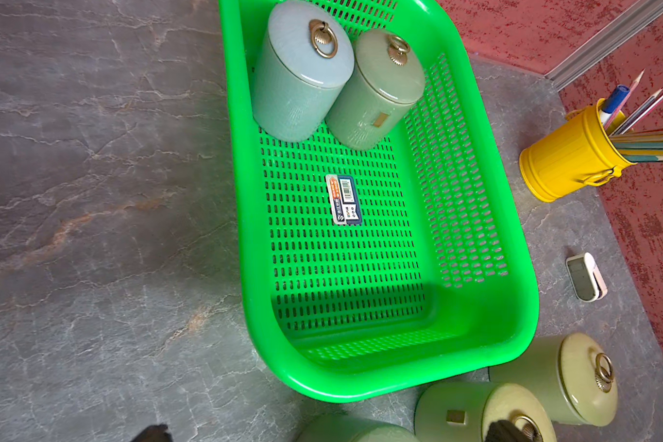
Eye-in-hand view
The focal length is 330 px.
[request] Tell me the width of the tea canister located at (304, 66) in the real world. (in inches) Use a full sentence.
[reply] Edge to edge, the tea canister located at (304, 66) spans 3.0 in.
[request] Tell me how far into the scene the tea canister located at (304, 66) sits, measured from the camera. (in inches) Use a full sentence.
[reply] The range from the camera to the tea canister located at (304, 66) is 10.4 in.
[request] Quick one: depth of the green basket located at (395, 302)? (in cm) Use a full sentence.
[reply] The estimated depth of the green basket located at (395, 302) from the camera is 34.5 cm.
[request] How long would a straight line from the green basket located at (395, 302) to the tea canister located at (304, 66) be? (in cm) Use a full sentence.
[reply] The green basket located at (395, 302) and the tea canister located at (304, 66) sit about 22.5 cm from each other.
